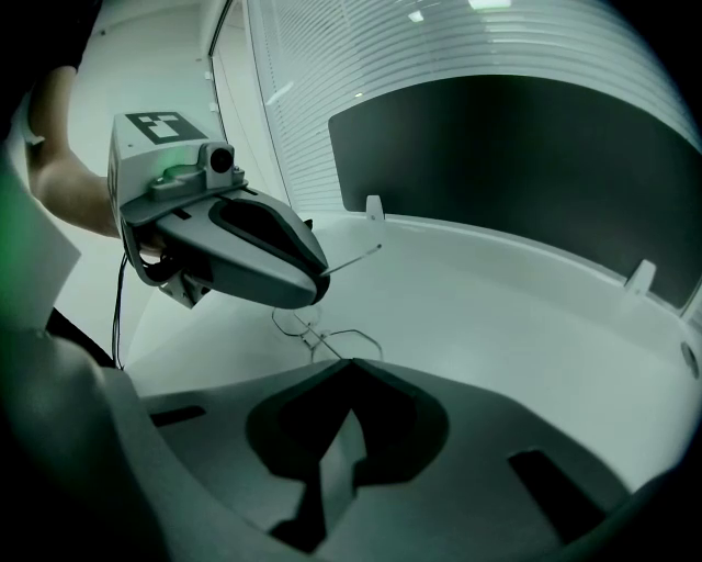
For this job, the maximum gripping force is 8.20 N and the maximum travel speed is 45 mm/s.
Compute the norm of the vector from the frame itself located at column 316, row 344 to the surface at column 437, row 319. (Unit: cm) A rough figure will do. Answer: 10 centimetres
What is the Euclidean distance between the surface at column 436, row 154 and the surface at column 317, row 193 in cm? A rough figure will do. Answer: 37 centimetres
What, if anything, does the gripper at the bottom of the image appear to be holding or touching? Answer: It appears to be holding one thin, wire-like arm of an object that resembles a pair of glasses.
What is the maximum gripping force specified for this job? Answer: The maximum gripping force is 8.20 N.
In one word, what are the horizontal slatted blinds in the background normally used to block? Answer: Light
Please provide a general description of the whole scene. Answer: A grey gripper is visible at the bottom of the image, while a person's arm at the left operates a second gripper bearing a black-and-white marker. Between them is a thin wire object above a smooth white surface. A dark panel and a wall of slatted blinds are visible in the background.
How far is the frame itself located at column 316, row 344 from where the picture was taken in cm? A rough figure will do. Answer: 13 centimetres
